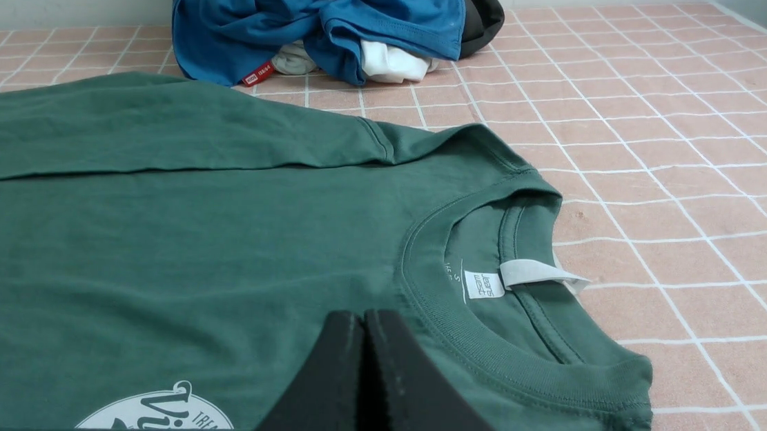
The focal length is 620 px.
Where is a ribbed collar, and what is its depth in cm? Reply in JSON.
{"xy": [412, 273], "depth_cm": 35.0}
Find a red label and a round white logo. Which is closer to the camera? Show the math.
Red label: at (259, 75), depth: about 58.7 cm
Round white logo: at (154, 409), depth: about 28.7 cm
Compare the depths: 28.7 < 58.7
Answer: round white logo
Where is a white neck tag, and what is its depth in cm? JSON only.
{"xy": [485, 285], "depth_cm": 34.7}
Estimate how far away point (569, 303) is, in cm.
32.8
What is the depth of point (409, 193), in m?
0.43
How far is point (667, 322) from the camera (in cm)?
32.2
